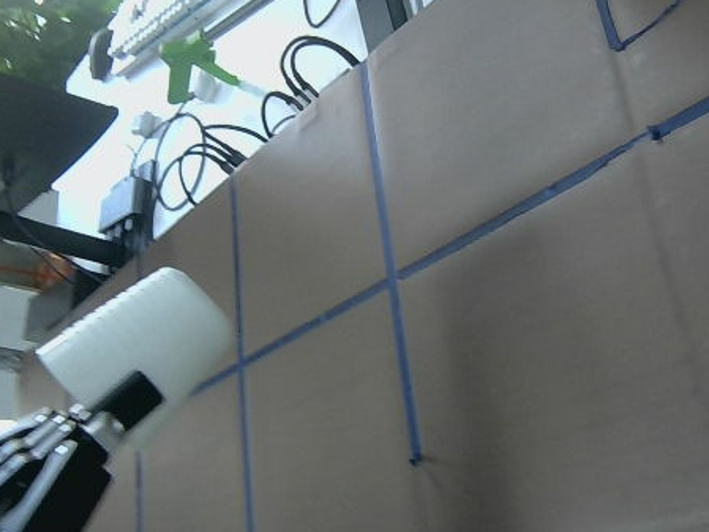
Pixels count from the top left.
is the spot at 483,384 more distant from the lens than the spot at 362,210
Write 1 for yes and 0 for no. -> 0
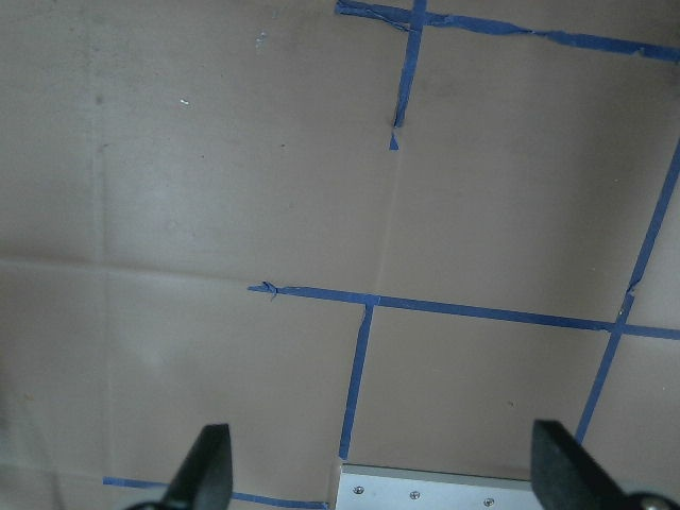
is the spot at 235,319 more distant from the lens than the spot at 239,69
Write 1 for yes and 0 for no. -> 1
